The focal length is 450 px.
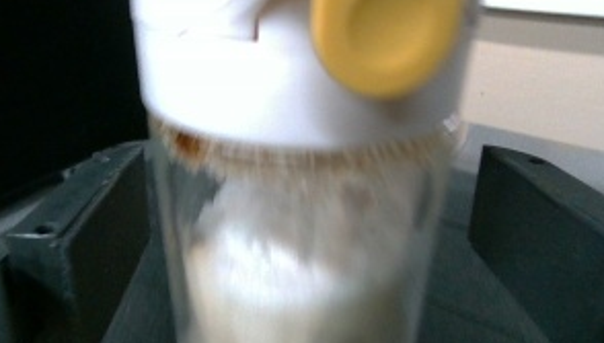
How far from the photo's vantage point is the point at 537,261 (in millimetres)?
88

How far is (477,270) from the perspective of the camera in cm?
44.3

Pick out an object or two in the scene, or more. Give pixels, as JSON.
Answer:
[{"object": "white-and-yellow lid", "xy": [303, 101]}]

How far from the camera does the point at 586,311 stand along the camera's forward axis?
0.08 meters

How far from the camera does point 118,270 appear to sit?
0.275ft

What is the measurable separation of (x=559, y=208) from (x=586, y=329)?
0.02m

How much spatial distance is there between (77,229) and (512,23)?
121.4 cm

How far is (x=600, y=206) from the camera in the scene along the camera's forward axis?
0.261 feet

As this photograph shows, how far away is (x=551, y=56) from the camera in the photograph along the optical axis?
42.86 inches

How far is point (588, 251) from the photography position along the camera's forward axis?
0.249 ft

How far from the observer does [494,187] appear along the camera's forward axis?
0.10 metres

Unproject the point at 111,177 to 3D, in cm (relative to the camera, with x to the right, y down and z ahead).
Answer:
(-3.6, 0.1, 8.2)

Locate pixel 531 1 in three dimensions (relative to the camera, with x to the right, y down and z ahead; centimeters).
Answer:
(52.0, -39.0, 102.7)

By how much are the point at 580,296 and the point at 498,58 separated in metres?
1.19
